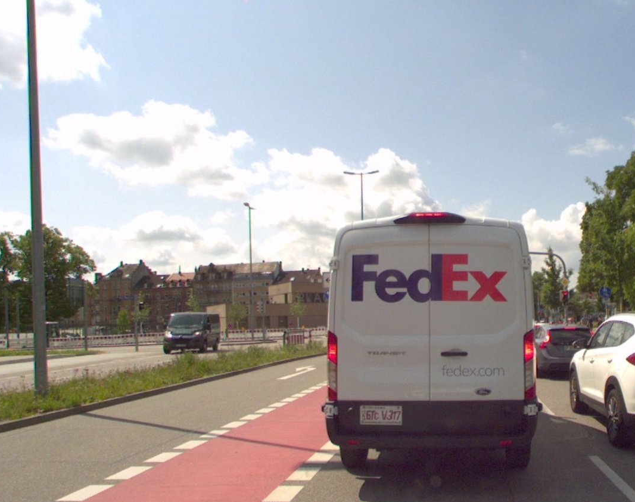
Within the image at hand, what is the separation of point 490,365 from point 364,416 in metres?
1.21

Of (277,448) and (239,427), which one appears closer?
(277,448)

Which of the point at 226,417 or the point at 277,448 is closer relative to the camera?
the point at 277,448

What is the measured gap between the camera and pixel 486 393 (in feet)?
16.1

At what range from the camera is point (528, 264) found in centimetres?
510

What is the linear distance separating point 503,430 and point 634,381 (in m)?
2.02

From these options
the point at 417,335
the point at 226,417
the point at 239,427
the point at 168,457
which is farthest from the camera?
the point at 226,417

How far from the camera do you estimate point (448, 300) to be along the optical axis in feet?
17.0

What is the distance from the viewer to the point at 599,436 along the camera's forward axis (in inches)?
268

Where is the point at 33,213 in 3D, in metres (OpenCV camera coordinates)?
(-5.03, -0.59, 12.28)

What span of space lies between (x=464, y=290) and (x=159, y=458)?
4.17 m

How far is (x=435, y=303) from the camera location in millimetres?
5168

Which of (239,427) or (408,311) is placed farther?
(239,427)

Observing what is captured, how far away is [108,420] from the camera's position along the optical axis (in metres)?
10.0

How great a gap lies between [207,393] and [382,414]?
8.89m

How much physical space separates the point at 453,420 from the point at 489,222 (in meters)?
1.86

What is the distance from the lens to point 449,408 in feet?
16.2

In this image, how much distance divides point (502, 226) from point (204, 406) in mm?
7598

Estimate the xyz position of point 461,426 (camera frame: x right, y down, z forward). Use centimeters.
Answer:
(130, 155, 489)

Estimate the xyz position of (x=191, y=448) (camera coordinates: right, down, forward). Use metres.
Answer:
(-1.51, 2.46, 7.53)

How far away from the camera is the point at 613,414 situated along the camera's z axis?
20.3ft

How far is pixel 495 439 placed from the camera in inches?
186

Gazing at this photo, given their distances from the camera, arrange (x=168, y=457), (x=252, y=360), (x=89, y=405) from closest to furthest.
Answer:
1. (x=168, y=457)
2. (x=89, y=405)
3. (x=252, y=360)
